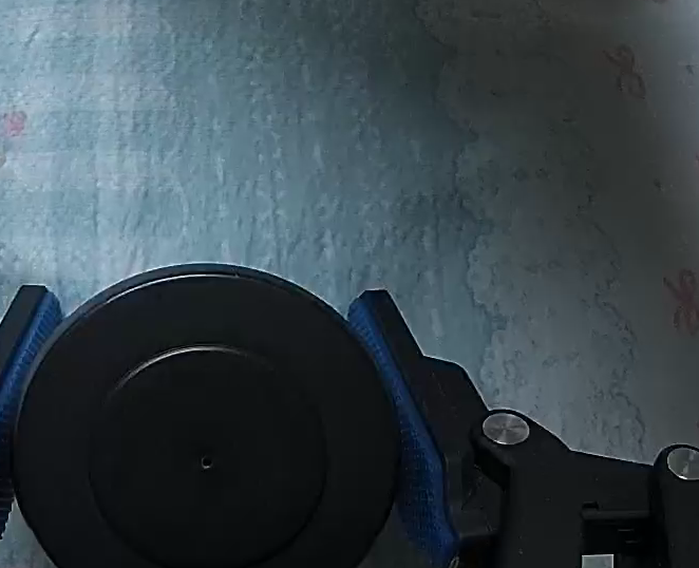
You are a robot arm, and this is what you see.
The depth of the spot at (262, 232) is five inches.
The spot at (15, 214) appears at a camera distance of five inches.
Looking through the camera, the spot at (528, 480) is about three inches away.
The actual distance between the spot at (15, 214) and the spot at (528, 480) is close to four inches.
The estimated depth of the spot at (626, 7) from the camera is six inches.
